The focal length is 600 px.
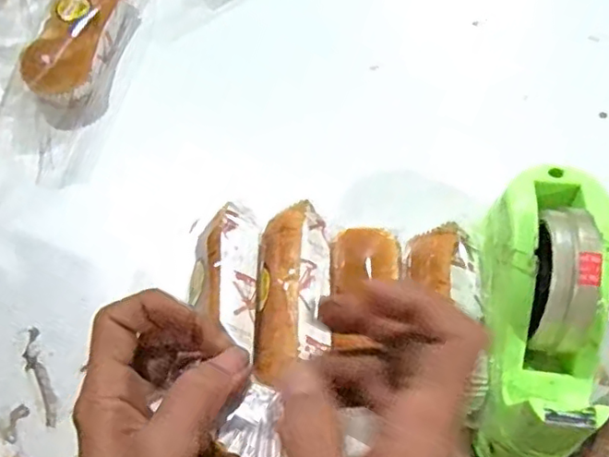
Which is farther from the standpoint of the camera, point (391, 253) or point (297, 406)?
point (391, 253)

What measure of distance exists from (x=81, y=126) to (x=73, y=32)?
8.4 centimetres

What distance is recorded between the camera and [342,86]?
23.13 inches

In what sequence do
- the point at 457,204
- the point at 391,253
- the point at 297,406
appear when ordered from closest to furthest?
the point at 297,406, the point at 391,253, the point at 457,204

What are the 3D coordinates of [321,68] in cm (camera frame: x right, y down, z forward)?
(1.6, -14.7, 59.7)

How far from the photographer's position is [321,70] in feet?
1.96

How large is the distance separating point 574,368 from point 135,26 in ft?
1.62

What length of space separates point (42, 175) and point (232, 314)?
0.25 metres

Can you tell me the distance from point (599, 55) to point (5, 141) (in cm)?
55.1

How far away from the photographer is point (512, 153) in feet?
1.81

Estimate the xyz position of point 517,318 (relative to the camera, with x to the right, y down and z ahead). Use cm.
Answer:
(13.8, 6.0, 38.9)

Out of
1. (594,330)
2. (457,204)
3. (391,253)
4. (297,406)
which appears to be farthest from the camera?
(457,204)

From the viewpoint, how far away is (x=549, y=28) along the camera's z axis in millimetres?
604

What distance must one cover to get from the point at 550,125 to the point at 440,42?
5.11 inches

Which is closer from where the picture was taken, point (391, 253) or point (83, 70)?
point (391, 253)

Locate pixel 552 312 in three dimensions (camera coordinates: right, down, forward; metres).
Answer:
(0.152, 0.053, 0.368)

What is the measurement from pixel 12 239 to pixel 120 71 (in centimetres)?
18.5

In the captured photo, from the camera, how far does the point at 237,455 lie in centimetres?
23.3

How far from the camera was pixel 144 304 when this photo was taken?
10.30 inches

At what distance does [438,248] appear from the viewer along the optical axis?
1.450 ft

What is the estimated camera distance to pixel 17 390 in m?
0.46

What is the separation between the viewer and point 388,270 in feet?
1.46

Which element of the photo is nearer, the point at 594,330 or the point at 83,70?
the point at 594,330
